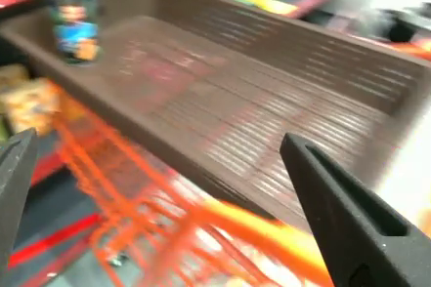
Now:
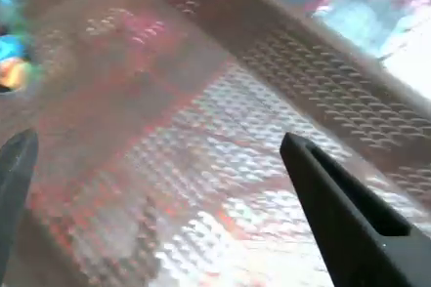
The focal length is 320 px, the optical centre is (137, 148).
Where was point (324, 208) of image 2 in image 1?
on the gripper
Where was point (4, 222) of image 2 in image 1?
on the gripper
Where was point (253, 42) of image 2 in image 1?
[231, 9]
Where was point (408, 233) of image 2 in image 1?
on the gripper
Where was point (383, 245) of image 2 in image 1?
on the gripper
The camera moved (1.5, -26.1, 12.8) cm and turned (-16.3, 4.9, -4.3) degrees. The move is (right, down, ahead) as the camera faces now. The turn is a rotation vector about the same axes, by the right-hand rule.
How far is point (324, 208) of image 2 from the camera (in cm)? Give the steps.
In image 1: it moves with the camera, so can't triangulate
Depth by eye ≈ 9.0 cm
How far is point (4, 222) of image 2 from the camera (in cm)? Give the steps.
In image 1: it moves with the camera, so can't triangulate
Depth by eye ≈ 8.7 cm
